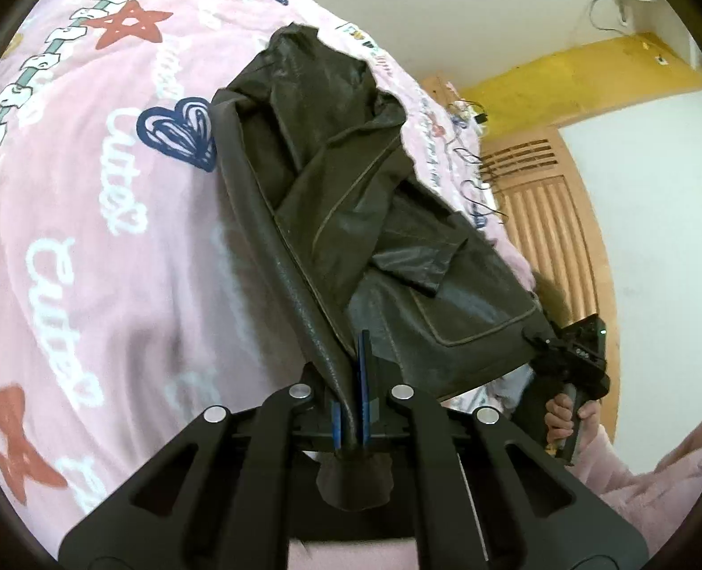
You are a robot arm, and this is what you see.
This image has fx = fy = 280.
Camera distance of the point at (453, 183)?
Somewhere near 87.1 centimeters.
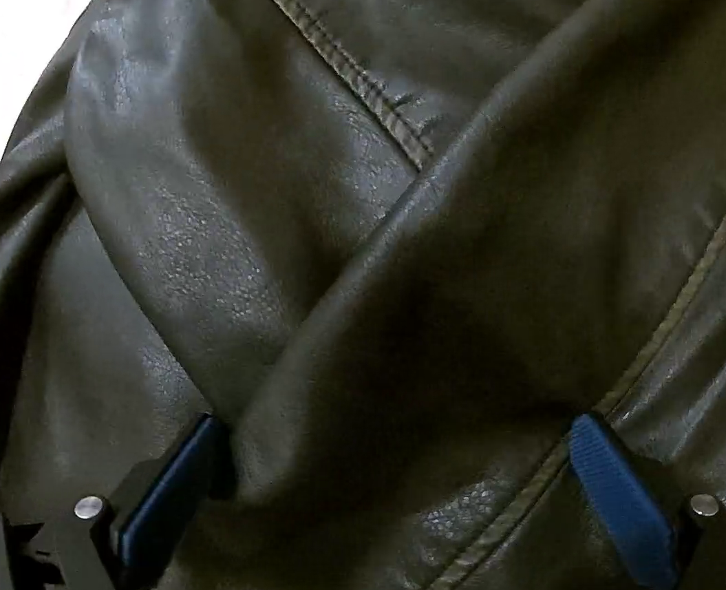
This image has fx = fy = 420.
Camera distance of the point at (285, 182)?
Somewhere near 11.8 centimeters.
